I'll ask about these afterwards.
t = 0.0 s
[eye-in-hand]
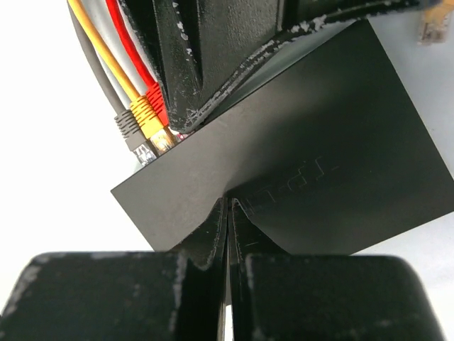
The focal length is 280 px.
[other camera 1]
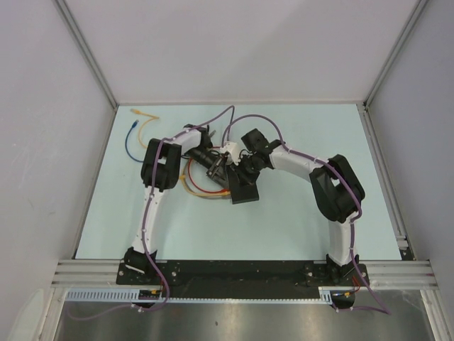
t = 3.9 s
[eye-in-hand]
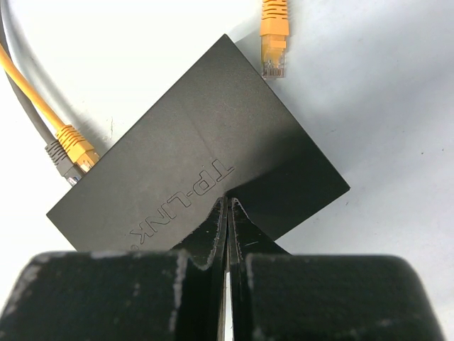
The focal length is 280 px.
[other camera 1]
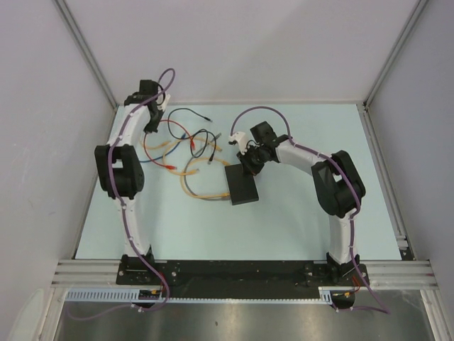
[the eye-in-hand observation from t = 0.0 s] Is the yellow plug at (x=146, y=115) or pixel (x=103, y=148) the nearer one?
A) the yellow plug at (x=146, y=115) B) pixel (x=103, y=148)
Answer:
A
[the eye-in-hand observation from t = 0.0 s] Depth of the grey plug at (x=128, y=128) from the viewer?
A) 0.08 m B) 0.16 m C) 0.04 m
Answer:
B
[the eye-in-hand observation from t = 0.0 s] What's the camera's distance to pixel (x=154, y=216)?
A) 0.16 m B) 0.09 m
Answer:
A
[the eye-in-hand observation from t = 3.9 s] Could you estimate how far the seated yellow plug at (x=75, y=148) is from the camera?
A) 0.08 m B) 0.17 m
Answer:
B
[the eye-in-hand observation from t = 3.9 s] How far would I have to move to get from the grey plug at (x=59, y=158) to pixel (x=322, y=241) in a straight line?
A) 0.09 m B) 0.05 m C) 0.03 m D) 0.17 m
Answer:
D
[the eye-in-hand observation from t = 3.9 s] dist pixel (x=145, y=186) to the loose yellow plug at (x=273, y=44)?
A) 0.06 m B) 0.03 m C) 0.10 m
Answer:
C
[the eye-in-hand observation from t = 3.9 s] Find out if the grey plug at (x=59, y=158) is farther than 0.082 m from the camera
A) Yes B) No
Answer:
A
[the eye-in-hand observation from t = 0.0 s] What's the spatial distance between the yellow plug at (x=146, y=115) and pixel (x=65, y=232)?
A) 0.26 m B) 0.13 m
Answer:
B
